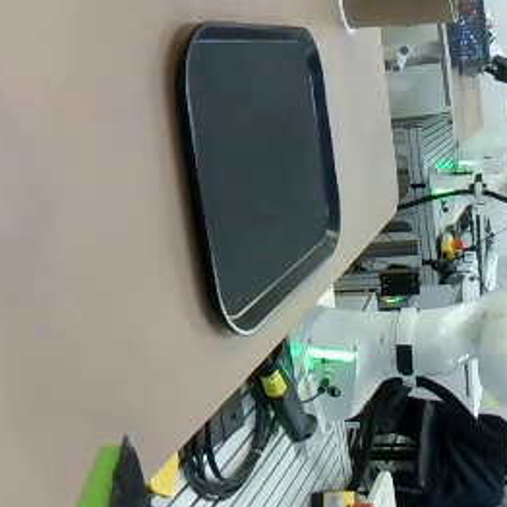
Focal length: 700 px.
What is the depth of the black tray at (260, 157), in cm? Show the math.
Real span ≈ 25.9 cm
Opposite edges: (242, 26), (280, 302)
Span in the image = sqrt((280 - 242)^2 + (302 - 26)^2) = 279 px
Distance = focal length * real span / span in the image = 700 * 25.9 / 279 = 65.0 cm
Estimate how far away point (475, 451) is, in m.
3.06
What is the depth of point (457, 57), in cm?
241.0
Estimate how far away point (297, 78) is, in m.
0.77
